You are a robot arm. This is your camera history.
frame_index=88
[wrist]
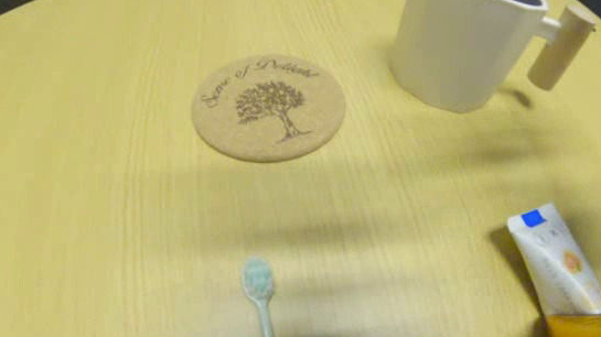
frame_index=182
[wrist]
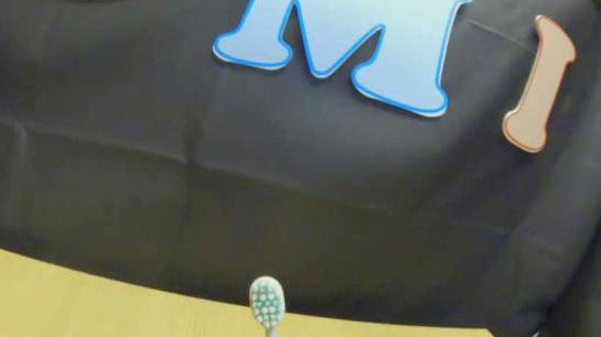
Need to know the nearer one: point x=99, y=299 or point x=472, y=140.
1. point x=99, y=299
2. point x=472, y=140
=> 1
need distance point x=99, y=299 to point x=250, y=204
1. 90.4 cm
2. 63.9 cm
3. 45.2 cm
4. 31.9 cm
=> 4
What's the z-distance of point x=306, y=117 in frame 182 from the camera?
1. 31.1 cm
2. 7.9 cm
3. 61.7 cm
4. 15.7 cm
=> 3
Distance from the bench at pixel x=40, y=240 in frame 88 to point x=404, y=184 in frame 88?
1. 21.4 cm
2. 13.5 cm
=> 1
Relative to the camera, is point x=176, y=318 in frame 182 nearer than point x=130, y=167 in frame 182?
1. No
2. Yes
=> 2
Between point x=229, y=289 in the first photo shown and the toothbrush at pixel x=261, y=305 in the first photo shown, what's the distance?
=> 1.8 cm
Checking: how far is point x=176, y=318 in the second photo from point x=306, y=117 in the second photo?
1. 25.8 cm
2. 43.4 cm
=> 2
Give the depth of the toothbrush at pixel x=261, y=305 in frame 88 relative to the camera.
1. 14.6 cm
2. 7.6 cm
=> 1
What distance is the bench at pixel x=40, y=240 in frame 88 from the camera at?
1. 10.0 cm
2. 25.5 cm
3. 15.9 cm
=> 3
